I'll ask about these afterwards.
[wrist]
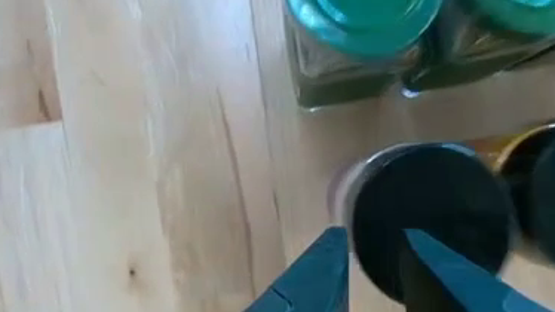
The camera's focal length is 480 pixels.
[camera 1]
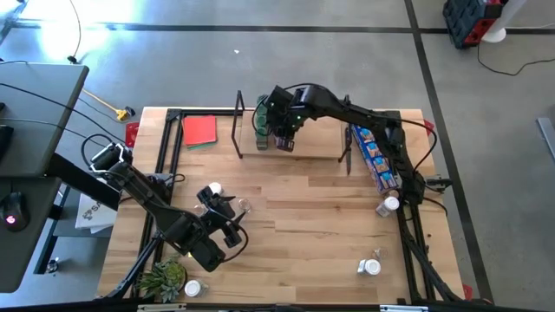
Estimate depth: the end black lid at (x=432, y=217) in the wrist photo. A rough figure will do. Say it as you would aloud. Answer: Five inches
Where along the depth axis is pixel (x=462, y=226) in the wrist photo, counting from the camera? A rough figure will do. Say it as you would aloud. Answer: Five inches
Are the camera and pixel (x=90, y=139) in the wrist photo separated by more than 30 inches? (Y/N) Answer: N
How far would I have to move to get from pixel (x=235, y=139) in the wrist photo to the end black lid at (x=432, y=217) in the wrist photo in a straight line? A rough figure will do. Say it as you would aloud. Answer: Seven inches
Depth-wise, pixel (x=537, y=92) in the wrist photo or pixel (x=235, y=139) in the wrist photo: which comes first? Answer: Pixel (x=537, y=92) in the wrist photo
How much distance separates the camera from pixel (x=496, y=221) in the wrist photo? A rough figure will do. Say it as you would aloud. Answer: Five inches
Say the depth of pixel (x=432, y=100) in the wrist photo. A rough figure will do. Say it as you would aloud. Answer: Nine inches
